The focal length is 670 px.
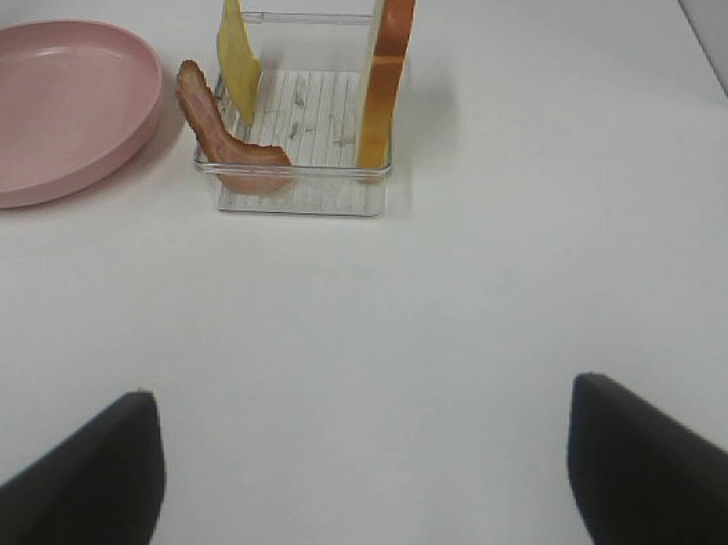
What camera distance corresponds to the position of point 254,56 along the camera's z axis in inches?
22.07

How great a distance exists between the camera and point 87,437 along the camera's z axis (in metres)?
0.10

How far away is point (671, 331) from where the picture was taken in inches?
16.39

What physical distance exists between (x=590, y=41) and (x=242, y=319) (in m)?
0.41

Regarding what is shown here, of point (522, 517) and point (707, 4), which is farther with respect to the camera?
point (707, 4)

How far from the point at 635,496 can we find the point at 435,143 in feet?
1.46

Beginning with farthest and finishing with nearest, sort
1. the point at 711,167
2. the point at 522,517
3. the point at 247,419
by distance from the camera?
the point at 711,167 → the point at 247,419 → the point at 522,517

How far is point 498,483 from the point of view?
35.6 cm

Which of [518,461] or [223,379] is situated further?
[223,379]

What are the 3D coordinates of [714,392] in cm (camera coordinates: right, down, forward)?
(20.1, 6.9, 39.1)

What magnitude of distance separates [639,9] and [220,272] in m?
0.48

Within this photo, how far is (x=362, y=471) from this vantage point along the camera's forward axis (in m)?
0.36

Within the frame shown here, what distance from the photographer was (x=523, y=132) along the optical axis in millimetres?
530

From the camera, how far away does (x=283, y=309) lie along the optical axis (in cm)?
42.4

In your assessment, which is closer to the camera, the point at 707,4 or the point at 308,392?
the point at 308,392

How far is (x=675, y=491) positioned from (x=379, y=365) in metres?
0.32

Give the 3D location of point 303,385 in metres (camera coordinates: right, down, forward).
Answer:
(-0.035, 0.066, 0.390)

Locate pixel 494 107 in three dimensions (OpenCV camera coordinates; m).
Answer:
(0.107, -0.137, 0.549)

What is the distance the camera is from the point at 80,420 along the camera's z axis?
37.6 centimetres

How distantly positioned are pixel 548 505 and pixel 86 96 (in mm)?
461

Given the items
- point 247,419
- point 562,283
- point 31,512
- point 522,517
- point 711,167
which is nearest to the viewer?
point 31,512

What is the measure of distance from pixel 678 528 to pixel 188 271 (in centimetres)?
39.0

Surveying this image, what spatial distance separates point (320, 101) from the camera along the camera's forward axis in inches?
21.77
